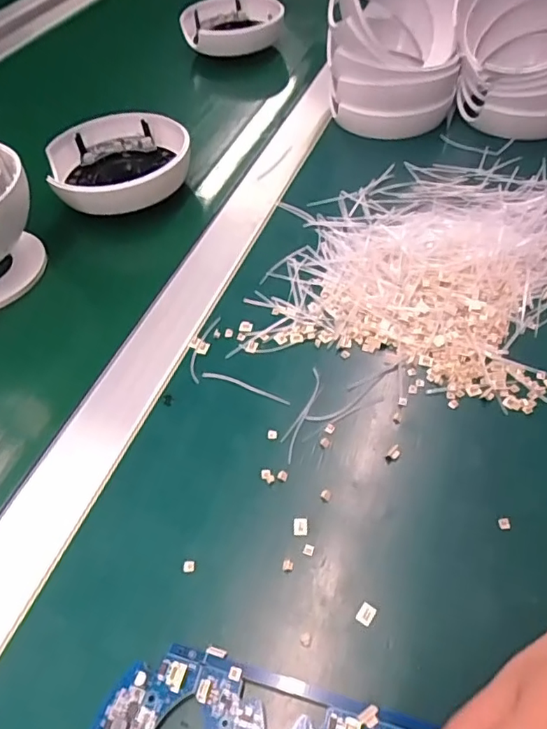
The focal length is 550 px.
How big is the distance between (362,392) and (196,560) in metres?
0.127

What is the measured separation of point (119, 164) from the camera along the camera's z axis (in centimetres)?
47.2

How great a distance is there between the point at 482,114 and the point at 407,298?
0.806 feet

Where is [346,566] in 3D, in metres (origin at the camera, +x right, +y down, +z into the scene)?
(0.034, 0.092, 0.252)

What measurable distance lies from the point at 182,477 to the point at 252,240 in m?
0.193

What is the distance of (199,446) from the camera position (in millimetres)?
296

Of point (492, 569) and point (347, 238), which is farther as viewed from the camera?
point (347, 238)

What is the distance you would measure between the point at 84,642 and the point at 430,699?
14.6 centimetres

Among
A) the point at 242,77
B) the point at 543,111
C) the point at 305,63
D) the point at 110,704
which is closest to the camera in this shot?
the point at 110,704

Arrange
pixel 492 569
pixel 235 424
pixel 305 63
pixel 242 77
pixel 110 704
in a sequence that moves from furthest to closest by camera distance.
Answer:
pixel 305 63
pixel 242 77
pixel 235 424
pixel 492 569
pixel 110 704

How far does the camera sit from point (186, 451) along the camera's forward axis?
0.294m

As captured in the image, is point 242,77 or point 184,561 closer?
point 184,561

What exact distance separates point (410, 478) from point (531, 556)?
0.206 feet

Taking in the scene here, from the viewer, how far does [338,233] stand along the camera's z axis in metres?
0.398

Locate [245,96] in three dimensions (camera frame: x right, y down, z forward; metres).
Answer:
(-0.033, -0.320, 0.640)

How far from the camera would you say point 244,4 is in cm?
65.9

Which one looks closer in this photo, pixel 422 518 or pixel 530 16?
pixel 422 518

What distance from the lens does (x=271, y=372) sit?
1.075ft

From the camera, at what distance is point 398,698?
21.8cm

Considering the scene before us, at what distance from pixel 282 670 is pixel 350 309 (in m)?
0.205

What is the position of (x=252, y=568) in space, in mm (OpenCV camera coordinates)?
(-10, 94, 257)

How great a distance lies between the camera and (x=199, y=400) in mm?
319

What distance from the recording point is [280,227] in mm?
415
